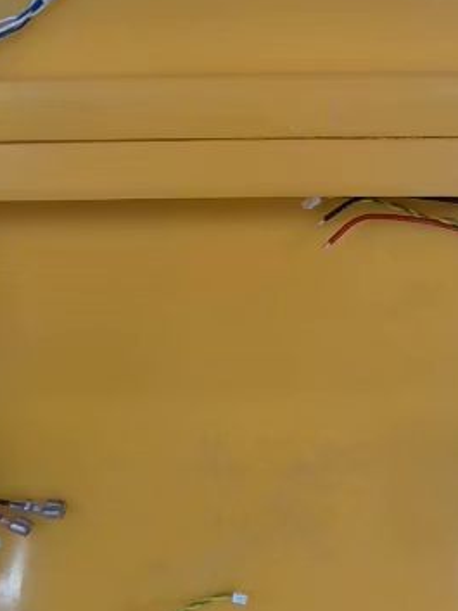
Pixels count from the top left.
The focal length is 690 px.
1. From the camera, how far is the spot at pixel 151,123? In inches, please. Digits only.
7.0
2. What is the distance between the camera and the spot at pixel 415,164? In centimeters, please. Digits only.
18.0
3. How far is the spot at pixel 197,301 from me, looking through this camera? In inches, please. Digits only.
10.1
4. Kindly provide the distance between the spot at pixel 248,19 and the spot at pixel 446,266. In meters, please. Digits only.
0.112
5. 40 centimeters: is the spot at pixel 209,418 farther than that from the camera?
No
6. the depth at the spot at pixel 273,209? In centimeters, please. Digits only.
24.7
